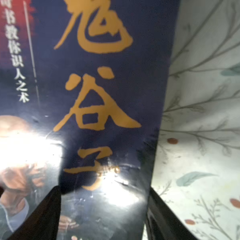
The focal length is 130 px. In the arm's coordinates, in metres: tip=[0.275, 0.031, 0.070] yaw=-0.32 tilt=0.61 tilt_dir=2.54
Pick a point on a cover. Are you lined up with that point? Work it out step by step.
Cover: at (83, 104)
Going straight down, the gripper lands at: (104, 194)
Error right in the picture ≈ -0.006 m
Error up in the picture ≈ 0.061 m
Picture right, in the arm's axes = (cos(yaw), sin(yaw)) = (cos(-0.32), sin(-0.32)) = (0.949, -0.315)
Picture up, in the arm's axes = (-sin(yaw), cos(yaw)) = (0.315, 0.949)
Move = error right × picture right + error up × picture up = -0.006 × (0.949, -0.315) + 0.061 × (0.315, 0.949) = (0.014, 0.060) m
Target = tip + move = (0.275, 0.031) + (0.014, 0.060) = (0.289, 0.091) m
Distance to move = √(0.014² + 0.060²) = 0.062 m
Lined up (within 0.02 m)? 0.062 ≥ 0.02, so no
